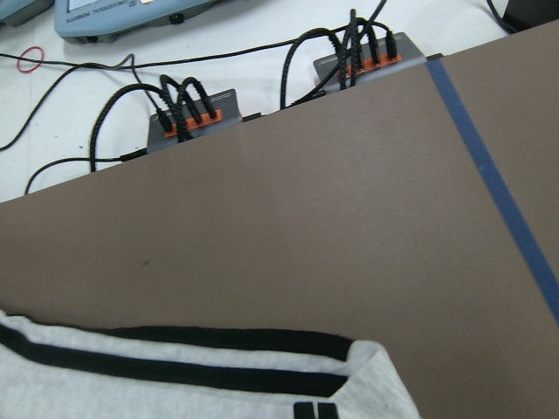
Compare the depth of point [259, 368] and point [30, 72]; which is closer to the camera?
Point [259, 368]
What's the camera's distance to point [499, 47]? Answer in centimetres.
26.6 cm
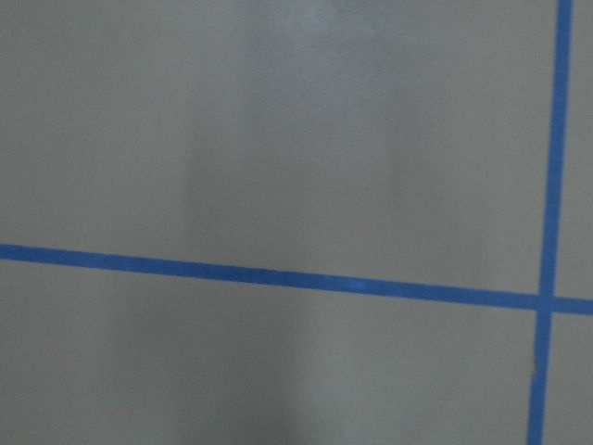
What's the camera's distance to point [11, 360]? Answer in centimetres.
28.1 cm
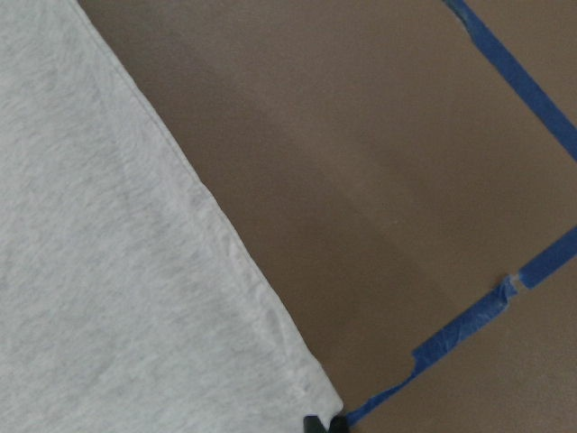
What's the camera's distance to point [14, 402]? Answer in centimetres.
20.6 cm
